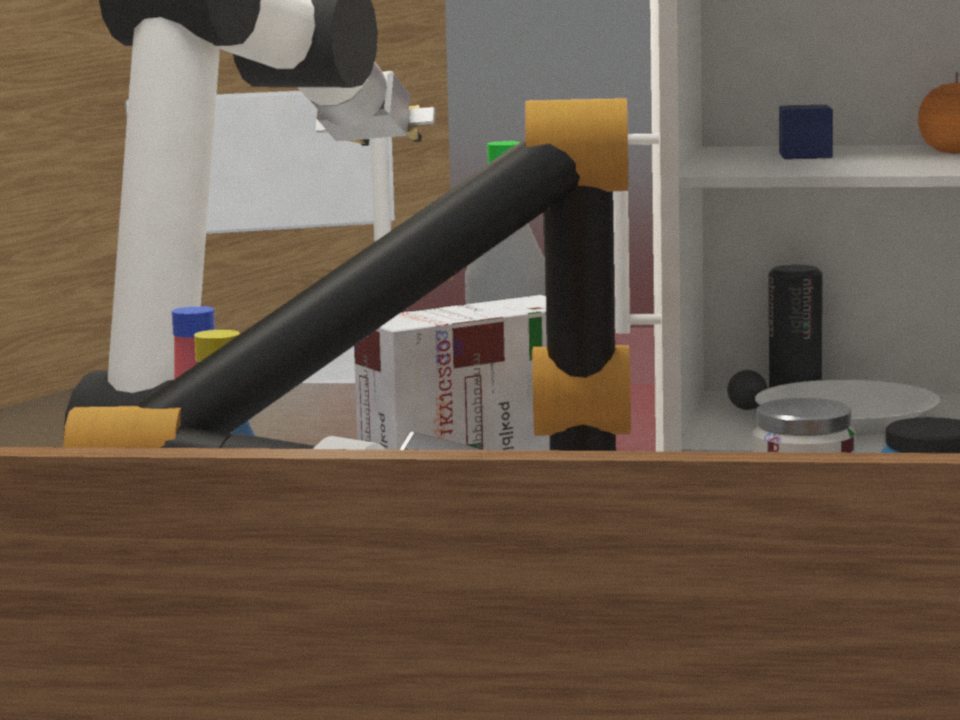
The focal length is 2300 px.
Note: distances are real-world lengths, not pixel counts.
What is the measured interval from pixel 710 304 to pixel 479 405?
27.82 inches

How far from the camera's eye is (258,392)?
1430 mm

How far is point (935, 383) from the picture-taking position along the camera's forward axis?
2.328m

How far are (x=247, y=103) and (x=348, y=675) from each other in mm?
2556

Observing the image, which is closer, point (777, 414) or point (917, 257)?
point (777, 414)

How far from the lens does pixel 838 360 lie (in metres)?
2.342

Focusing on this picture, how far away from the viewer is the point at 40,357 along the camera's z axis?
5.521m

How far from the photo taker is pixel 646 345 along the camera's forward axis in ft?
19.580

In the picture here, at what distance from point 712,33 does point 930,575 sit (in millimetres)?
1268

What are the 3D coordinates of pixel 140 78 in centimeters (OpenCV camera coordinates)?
(-27.0, -22.4, 183.1)

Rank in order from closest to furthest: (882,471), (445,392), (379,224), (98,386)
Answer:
1. (882,471)
2. (445,392)
3. (98,386)
4. (379,224)

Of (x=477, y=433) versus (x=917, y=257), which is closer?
(x=477, y=433)

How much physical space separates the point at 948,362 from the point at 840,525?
1.249m

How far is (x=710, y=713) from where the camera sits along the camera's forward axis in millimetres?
1139

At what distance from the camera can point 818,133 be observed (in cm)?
218.4

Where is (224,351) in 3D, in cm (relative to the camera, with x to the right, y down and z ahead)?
(-15.9, -0.5, 143.4)

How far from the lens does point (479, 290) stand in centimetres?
201.9
